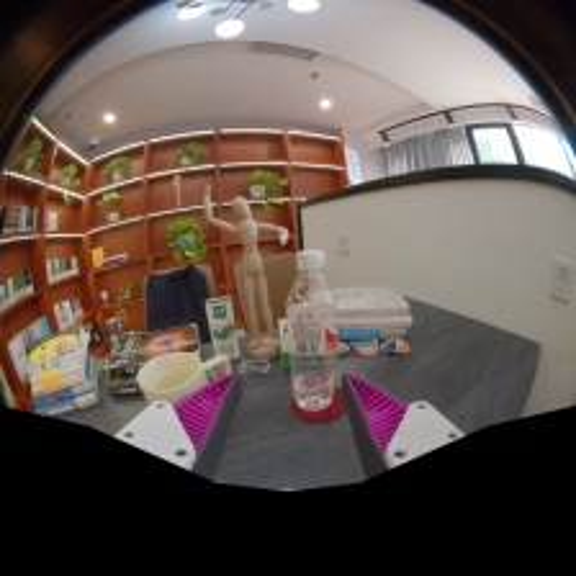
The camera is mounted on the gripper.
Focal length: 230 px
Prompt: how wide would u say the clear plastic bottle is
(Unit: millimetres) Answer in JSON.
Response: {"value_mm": 51}

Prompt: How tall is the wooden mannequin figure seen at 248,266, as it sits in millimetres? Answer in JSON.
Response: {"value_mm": 307}

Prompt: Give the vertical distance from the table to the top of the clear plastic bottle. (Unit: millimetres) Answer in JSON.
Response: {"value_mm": 219}

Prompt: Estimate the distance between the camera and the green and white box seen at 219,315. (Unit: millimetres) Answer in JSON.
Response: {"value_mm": 427}

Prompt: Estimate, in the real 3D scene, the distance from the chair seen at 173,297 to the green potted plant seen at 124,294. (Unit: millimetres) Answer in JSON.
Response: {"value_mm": 1601}

